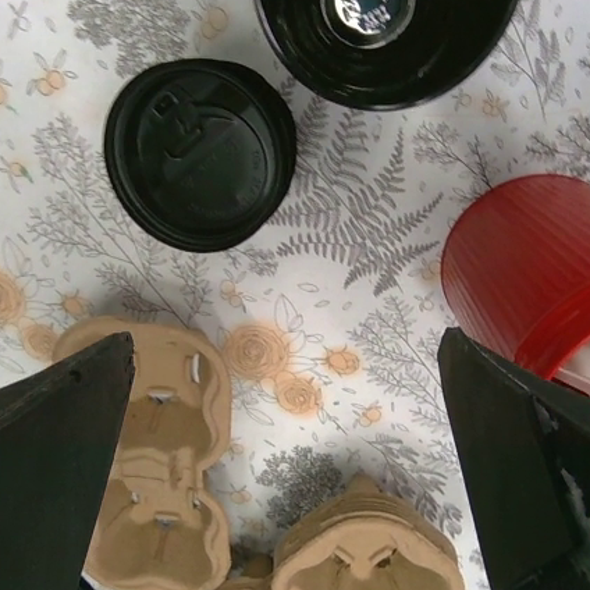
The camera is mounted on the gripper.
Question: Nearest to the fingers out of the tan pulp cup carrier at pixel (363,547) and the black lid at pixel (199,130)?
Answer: black lid

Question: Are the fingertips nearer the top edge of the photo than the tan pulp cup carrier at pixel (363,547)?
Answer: yes

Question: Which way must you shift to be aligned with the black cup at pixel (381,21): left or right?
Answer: right

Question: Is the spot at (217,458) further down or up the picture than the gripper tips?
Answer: down

